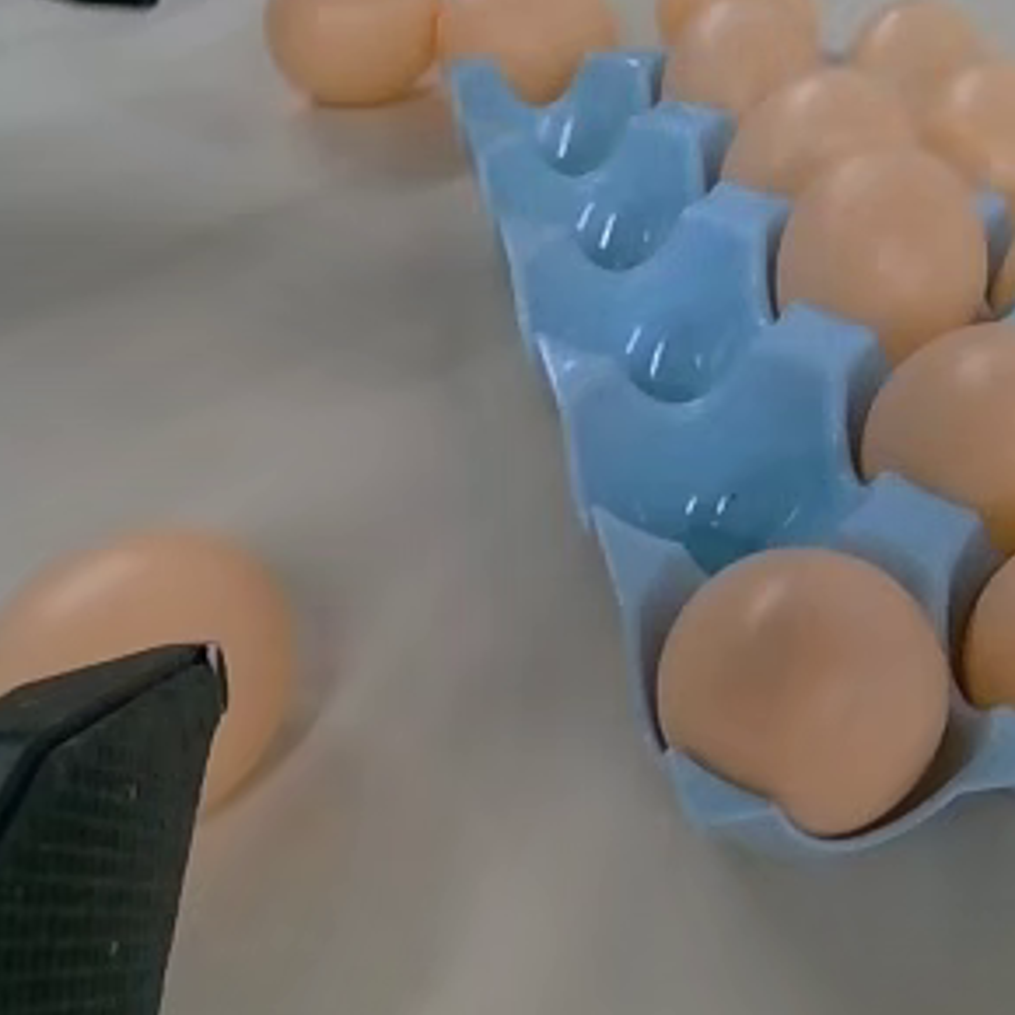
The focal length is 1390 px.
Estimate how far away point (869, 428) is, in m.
0.245
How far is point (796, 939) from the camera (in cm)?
19.6
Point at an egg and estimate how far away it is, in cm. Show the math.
Location: (799, 673)
Edges: (690, 603), (932, 758)
Size in pixels = sqrt((932 - 690)^2 + (758 - 603)^2) = 287 px
Actual size ≈ 4.0 cm
Distance from the camera = focal length * actual size / size in pixels = 1390 * 4.0 / 287 = 19.4 cm
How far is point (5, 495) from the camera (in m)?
0.258
